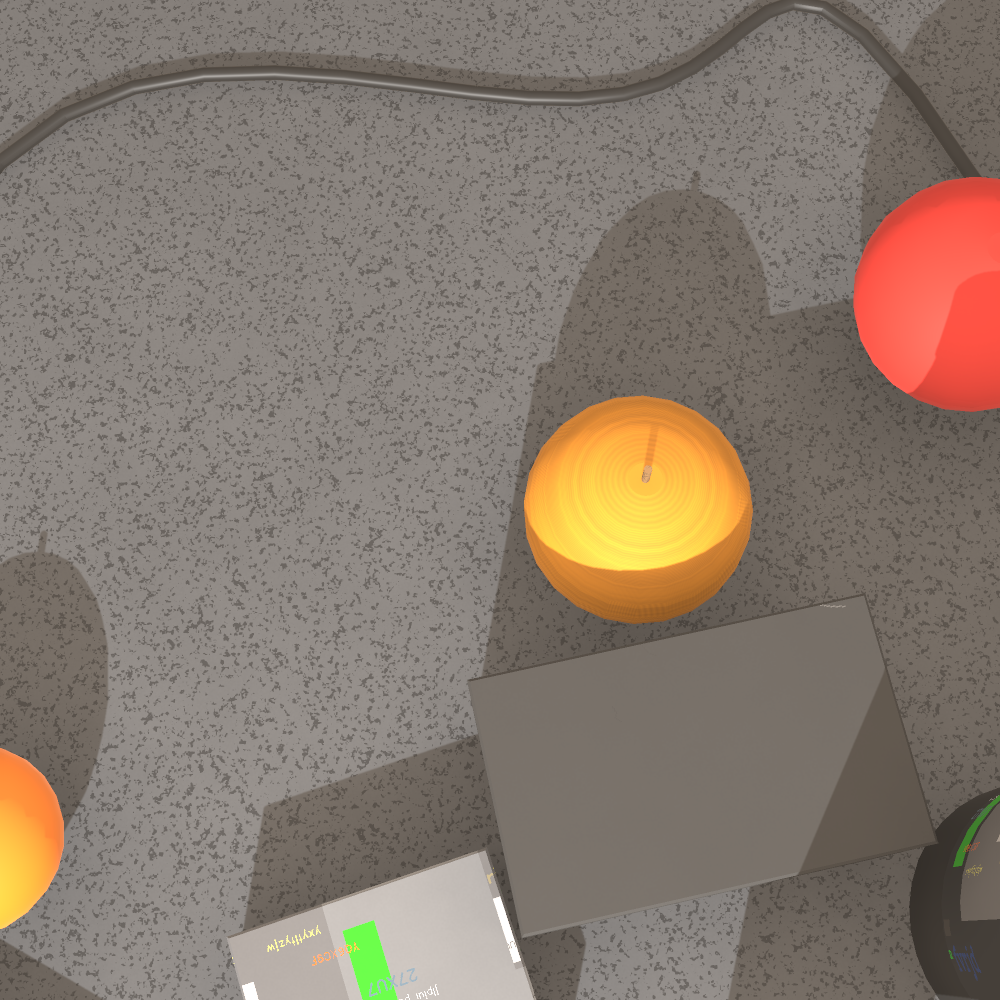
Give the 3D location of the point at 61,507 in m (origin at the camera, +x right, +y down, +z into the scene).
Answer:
(-0.156, 0.003, 0.539)

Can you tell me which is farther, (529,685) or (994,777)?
(994,777)

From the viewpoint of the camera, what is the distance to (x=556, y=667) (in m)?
0.445

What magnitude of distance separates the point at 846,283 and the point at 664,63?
0.113 m

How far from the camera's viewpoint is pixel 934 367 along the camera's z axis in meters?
0.496

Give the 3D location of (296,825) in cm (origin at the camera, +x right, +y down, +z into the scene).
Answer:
(-6.8, 10.9, 50.7)

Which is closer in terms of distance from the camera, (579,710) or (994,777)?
(579,710)

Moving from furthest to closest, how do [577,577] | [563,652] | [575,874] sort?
[563,652] > [577,577] > [575,874]

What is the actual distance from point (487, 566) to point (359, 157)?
0.167 m

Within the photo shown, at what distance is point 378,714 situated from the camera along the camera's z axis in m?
0.517

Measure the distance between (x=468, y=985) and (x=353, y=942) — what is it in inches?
1.49

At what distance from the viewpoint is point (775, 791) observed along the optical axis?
0.434 meters

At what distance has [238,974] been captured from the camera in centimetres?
46.7

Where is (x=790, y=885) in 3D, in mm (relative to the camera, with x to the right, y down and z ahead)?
(96, 127, 500)

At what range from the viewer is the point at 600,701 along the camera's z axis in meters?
0.442

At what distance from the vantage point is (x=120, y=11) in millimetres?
596

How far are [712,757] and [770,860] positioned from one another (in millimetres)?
33

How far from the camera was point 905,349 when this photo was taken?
0.499 metres

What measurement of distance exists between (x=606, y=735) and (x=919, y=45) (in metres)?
0.314

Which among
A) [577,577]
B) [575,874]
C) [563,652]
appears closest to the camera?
[575,874]

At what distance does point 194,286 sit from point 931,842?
12.71 inches

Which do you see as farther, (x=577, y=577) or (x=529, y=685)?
(x=577, y=577)

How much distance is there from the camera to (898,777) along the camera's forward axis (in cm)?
43.4
